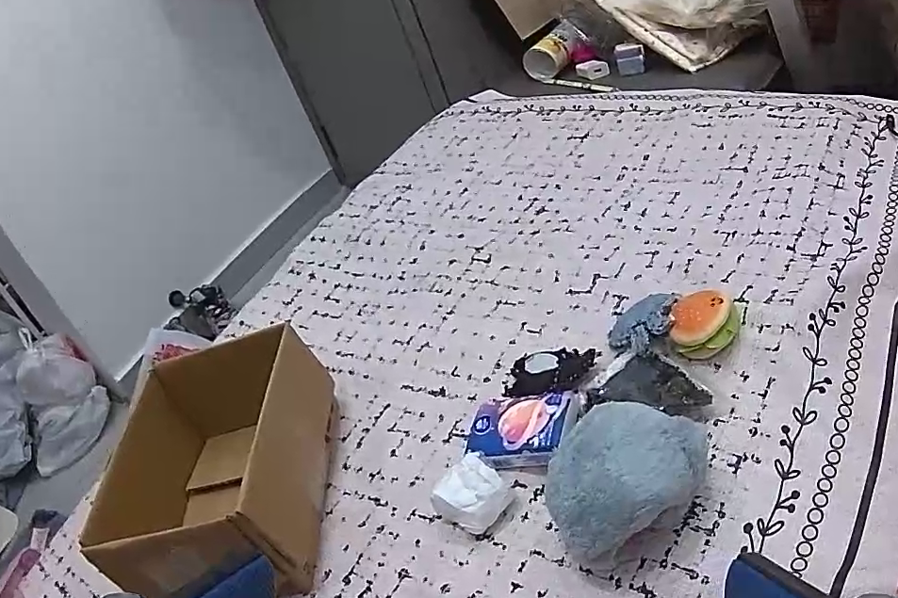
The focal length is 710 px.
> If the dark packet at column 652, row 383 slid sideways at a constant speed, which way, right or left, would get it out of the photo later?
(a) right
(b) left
b
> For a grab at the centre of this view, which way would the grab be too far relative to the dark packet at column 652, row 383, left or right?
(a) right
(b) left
b
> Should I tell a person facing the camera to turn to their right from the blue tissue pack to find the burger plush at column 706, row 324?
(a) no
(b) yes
a
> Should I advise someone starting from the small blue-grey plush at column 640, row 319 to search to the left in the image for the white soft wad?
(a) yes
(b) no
a
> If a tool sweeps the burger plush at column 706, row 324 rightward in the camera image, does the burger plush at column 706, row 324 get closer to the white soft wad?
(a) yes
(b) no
b
